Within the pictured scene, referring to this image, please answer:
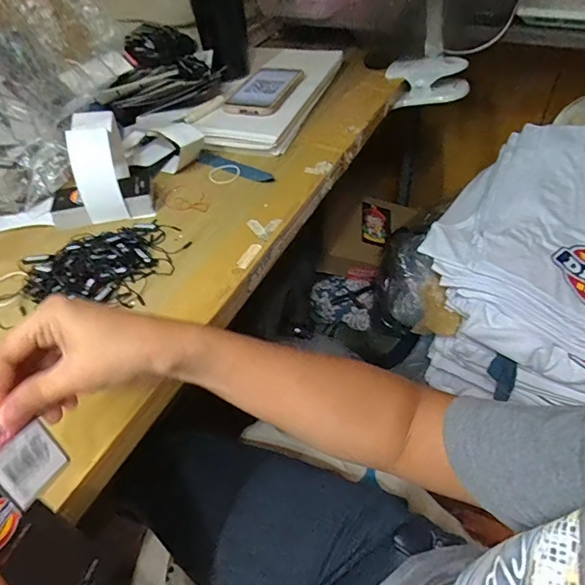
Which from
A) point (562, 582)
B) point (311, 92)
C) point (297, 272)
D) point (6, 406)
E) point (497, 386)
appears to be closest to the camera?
point (562, 582)

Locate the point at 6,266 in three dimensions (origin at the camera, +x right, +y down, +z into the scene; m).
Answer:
(-0.298, -0.027, 0.447)

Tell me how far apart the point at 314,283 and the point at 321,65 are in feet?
1.528

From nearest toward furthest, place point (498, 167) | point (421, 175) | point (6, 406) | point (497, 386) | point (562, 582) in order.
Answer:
point (562, 582)
point (6, 406)
point (497, 386)
point (498, 167)
point (421, 175)

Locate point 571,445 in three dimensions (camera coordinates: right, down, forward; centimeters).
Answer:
(14.9, 8.2, 22.8)

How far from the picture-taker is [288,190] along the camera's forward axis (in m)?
0.514

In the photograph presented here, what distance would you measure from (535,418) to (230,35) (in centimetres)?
67.5

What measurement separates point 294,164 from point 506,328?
444 millimetres

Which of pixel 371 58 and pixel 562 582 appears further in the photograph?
pixel 371 58

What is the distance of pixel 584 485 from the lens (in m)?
0.215

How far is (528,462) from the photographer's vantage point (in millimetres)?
242

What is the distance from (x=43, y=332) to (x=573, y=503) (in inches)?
11.76

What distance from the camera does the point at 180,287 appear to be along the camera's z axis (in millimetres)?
409

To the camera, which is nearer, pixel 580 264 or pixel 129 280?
pixel 129 280

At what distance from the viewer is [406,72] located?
0.739 meters

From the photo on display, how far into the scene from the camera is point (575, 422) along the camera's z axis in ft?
0.779

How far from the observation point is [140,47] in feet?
2.226

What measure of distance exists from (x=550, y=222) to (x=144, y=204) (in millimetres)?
699

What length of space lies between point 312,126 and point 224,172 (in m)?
0.161

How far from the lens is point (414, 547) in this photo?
0.387m

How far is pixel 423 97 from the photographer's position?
74.3 centimetres

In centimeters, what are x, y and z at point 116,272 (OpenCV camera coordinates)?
(-17.3, -1.9, 42.0)

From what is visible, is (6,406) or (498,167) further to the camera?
(498,167)
